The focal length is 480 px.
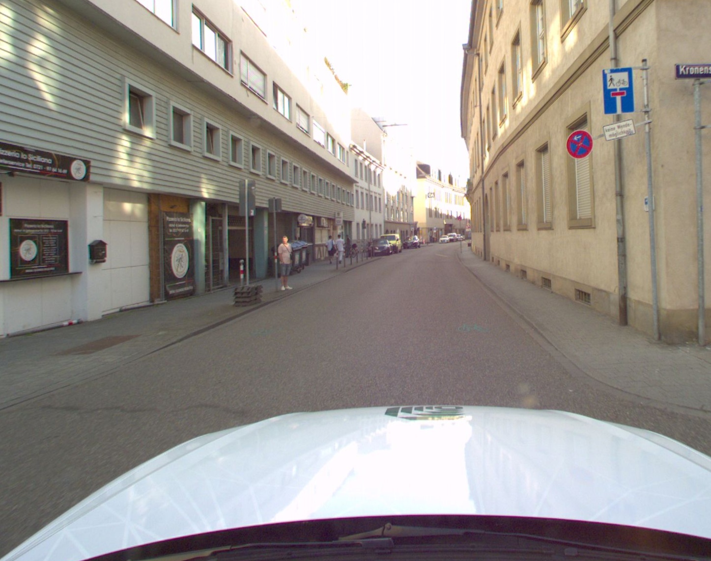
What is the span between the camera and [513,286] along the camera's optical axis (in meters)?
13.2

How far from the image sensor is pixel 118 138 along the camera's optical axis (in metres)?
11.4

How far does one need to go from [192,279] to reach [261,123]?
7.46m

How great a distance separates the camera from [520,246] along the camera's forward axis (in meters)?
15.7

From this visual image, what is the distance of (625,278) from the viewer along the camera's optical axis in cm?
731

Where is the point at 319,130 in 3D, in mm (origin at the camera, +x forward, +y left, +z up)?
(31209, 2219, 9853)

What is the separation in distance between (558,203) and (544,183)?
2.09 metres

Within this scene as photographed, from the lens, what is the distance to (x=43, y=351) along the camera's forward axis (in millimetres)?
8255

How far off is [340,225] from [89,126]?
81.8 ft

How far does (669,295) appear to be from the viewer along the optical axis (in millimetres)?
6064

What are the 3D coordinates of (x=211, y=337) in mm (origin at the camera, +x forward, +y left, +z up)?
(8490, 2325, -898)

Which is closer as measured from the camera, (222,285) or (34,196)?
(34,196)

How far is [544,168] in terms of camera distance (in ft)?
41.0

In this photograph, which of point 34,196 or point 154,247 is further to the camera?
point 154,247

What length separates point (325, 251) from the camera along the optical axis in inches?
1306

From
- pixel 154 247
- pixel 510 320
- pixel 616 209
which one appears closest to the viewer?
pixel 616 209

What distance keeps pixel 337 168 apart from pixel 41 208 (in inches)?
952

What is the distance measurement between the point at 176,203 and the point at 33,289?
17.7ft

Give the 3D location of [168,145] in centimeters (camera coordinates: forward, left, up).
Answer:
(1334, 494, 366)

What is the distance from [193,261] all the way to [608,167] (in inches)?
485

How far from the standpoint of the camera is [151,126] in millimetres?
12514

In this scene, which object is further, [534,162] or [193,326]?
[534,162]

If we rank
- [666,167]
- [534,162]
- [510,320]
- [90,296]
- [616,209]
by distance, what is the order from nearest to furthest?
[666,167], [616,209], [510,320], [90,296], [534,162]
